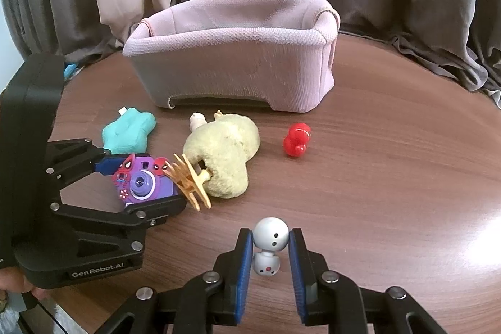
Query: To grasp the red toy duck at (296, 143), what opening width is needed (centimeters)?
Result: 2.0 centimeters
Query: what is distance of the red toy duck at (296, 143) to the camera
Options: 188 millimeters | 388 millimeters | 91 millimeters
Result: 188 millimeters
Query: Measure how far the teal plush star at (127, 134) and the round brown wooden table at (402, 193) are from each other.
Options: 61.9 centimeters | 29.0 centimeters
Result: 29.0 centimeters
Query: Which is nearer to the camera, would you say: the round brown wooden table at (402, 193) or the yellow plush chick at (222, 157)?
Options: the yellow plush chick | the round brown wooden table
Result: the yellow plush chick
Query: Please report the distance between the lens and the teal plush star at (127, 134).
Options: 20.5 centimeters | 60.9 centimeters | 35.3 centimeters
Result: 20.5 centimeters
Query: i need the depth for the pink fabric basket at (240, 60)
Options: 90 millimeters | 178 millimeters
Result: 178 millimeters
